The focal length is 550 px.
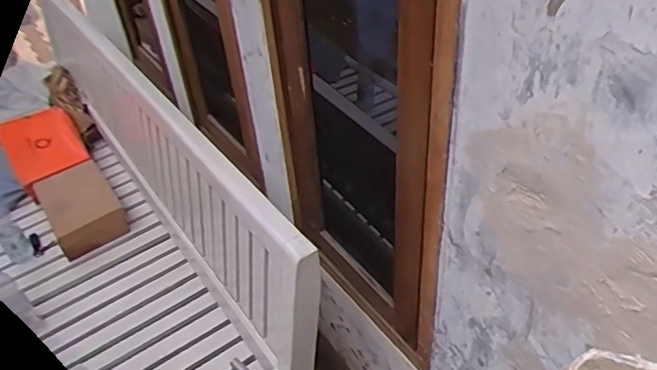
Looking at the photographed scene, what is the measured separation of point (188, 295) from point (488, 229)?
1048mm

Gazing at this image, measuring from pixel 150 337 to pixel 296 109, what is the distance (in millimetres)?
762

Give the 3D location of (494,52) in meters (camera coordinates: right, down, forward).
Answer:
(0.177, -0.141, 0.580)

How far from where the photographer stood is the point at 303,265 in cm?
94.4

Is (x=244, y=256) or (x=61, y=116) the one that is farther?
(x=61, y=116)

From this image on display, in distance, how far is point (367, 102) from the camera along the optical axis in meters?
2.40

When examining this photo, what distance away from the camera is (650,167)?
1.590 feet

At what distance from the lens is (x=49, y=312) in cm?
154.3

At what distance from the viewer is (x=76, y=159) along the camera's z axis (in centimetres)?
191.1

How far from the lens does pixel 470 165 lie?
69.9cm

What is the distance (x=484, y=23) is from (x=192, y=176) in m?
0.99

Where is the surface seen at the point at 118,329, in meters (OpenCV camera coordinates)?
(-0.566, 0.388, 1.470)

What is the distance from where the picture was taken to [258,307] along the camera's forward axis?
1.31m

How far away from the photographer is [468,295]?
83.3 centimetres

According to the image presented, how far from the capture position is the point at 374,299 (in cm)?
114.3

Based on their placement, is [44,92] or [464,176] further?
[44,92]

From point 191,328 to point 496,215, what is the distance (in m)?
1.00

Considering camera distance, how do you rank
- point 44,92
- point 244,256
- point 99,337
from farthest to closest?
point 44,92, point 99,337, point 244,256

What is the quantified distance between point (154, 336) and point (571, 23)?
4.239ft

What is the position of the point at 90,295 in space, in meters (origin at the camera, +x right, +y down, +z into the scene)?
(-0.683, 0.317, 1.564)

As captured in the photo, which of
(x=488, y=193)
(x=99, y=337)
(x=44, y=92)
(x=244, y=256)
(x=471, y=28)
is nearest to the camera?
(x=471, y=28)

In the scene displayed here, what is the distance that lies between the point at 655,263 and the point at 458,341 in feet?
1.48

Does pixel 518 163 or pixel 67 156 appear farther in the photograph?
pixel 67 156
